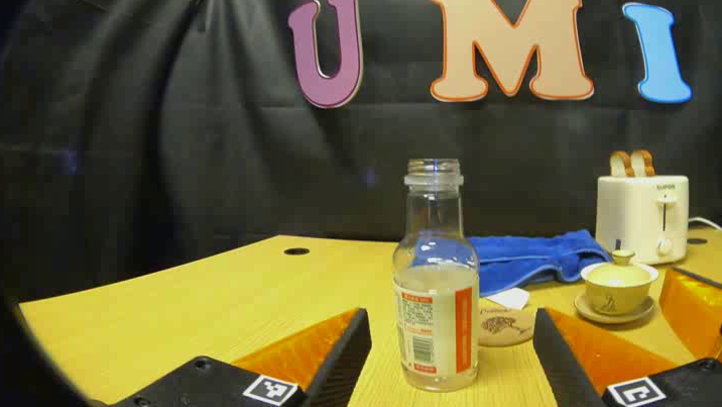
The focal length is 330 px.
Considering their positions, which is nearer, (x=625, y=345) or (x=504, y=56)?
(x=625, y=345)

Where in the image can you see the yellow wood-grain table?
(194,308)

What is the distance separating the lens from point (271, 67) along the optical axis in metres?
0.763

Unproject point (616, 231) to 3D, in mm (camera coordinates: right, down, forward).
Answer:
(416, 67, 412)

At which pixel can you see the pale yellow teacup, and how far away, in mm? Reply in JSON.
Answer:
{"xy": [617, 288], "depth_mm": 235}

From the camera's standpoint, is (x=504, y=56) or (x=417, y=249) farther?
(x=504, y=56)

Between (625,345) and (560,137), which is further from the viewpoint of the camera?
(560,137)

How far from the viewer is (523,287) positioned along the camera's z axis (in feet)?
1.353

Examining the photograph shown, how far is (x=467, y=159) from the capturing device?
0.630 meters

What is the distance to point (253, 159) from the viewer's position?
816mm

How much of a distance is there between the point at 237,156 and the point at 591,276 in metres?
0.832

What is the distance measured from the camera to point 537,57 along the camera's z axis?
0.530 meters

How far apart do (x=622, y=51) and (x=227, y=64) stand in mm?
1022

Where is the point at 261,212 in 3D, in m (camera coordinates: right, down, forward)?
(-0.267, 0.031, 0.834)

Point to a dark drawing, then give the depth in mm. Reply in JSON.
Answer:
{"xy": [503, 322], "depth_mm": 316}

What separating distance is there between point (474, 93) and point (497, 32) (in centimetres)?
16.7

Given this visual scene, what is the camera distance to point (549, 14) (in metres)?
0.499

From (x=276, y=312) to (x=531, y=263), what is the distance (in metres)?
0.375

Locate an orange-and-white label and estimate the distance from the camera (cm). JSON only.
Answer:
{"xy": [439, 331], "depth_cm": 20.6}

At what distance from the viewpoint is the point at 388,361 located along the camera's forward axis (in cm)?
28.2

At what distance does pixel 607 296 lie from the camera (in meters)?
0.246
